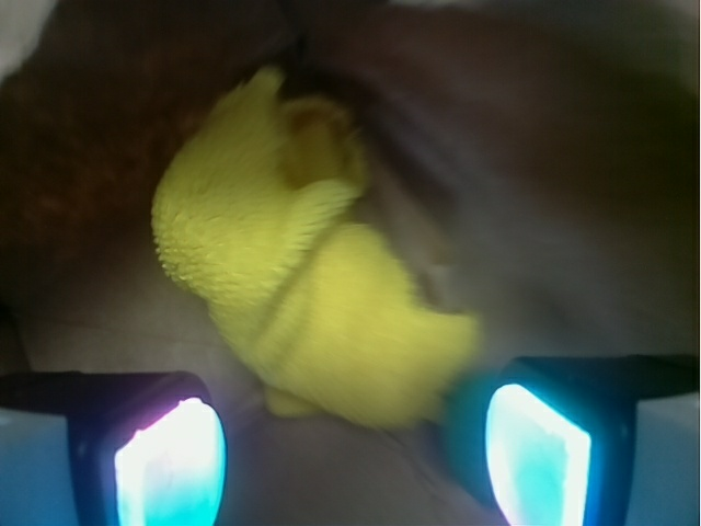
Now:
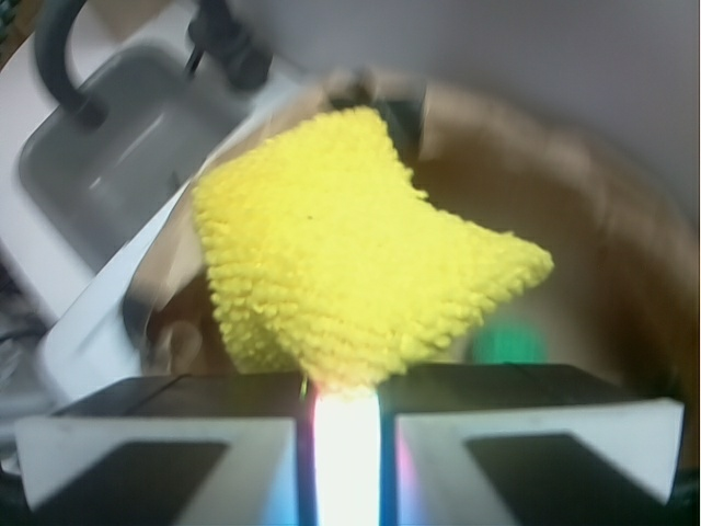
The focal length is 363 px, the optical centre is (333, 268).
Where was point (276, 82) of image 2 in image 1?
out of view
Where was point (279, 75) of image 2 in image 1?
out of view
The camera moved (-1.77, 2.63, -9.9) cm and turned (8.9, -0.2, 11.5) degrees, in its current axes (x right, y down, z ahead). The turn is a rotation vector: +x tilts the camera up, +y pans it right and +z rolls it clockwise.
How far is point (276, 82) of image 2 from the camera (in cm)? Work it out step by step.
In image 1: out of view, so can't triangulate
Depth by eye: about 27.2 cm
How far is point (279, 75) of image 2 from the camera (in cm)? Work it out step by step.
In image 1: out of view, so can't triangulate
Depth by eye: about 27.3 cm
